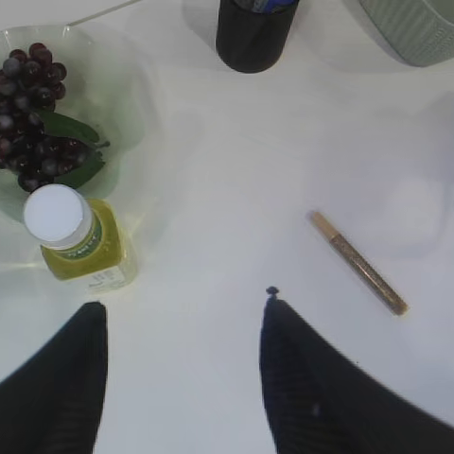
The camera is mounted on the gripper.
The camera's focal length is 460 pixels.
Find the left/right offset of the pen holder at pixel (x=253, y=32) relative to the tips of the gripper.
right: 7.4 centimeters
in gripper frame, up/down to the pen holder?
up: 7.2 centimeters
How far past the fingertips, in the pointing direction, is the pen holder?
approx. 41.2 centimeters
